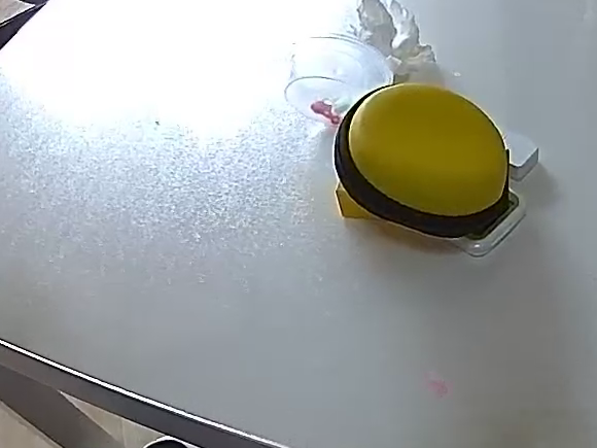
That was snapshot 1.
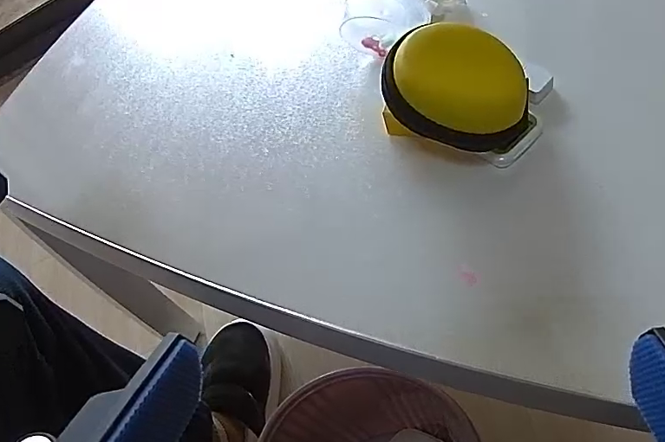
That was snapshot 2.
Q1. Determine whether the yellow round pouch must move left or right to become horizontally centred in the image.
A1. left

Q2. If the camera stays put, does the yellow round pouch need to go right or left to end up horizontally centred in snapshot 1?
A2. left

